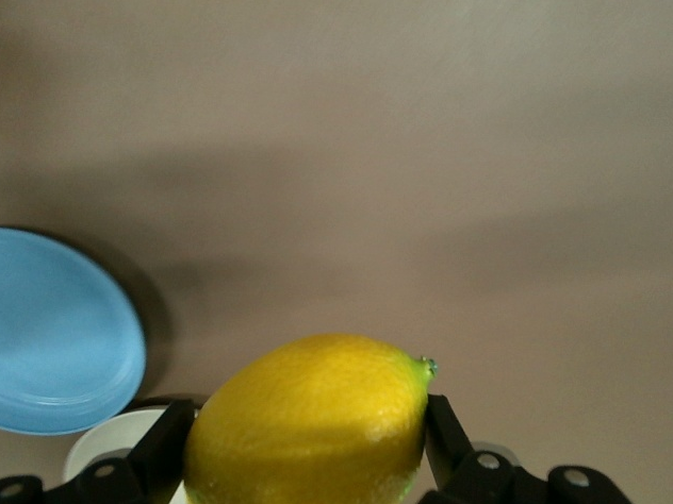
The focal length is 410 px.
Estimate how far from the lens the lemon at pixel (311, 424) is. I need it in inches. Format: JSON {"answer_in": 4.6}
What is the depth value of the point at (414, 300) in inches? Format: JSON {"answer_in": 13.6}
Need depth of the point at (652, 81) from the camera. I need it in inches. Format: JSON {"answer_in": 11.6}
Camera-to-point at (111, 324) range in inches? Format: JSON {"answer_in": 13.3}
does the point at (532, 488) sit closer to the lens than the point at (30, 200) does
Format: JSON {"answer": true}
